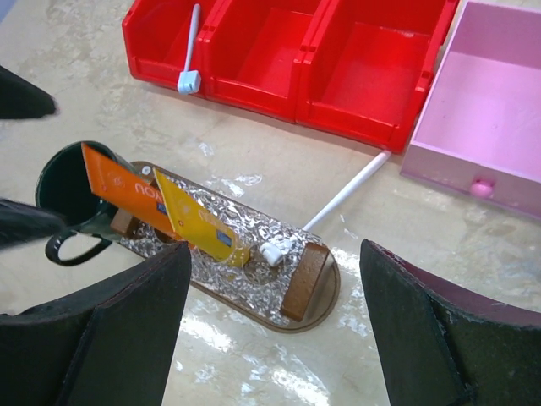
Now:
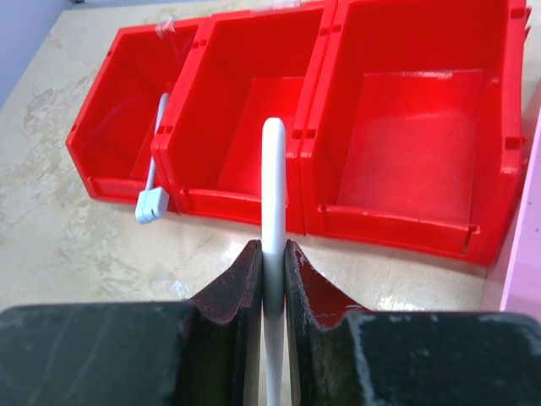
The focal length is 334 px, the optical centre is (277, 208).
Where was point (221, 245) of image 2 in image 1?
[235, 122]
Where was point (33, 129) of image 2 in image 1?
[58, 21]
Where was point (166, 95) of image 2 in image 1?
[198, 5]
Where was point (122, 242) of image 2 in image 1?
[155, 116]
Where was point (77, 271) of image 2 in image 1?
[114, 136]
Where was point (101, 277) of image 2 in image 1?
[137, 141]
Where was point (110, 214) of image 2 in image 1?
[143, 95]
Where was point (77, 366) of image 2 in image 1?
on the gripper
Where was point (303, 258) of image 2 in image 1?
on the gripper
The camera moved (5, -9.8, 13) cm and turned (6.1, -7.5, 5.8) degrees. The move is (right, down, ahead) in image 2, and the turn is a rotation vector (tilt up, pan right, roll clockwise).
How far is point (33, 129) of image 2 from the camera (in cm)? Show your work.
In image 1: (58, 21)
Lens distortion: small
Without the rotation = (58, 21) rotated by (-6.1, 7.5, -5.8) degrees = (110, 94)
Disparity in x = 110 - 33 = 77 px
Pixels from centre = 110 - 277 = -167 px
Depth = (focal length * move right - pixels from centre * move ahead) / disparity = (334 * 5 - (-167) * 13) / 77 = (1670 - (-2171)) / 77 = 3841 / 77 = 49.9 cm
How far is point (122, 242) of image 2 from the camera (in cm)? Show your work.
In image 1: (155, 116)
Lens distortion: small
Without the rotation = (155, 116) rotated by (-6.1, 7.5, -5.8) degrees = (198, 166)
Disparity in x = 198 - 122 = 76 px
Pixels from centre = 198 - 277 = -79 px
Depth = (focal length * move right - pixels from centre * move ahead) / disparity = (334 * 5 - (-79) * 13) / 76 = (1670 - (-1027)) / 76 = 2697 / 76 = 35.5 cm
